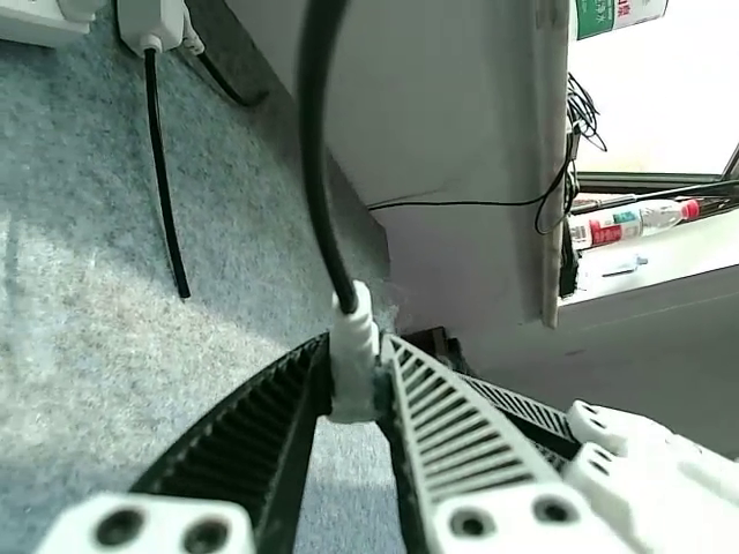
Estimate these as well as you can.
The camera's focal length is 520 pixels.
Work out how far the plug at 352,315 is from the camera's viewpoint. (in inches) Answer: ~4.7 inches
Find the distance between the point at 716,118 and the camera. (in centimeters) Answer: ~105.6 centimeters
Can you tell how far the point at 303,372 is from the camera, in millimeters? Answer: ~113 millimeters
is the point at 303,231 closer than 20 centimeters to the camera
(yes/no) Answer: no
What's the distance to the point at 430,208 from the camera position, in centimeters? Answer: ~74.6 centimeters
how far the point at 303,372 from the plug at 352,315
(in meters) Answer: ~0.017 meters
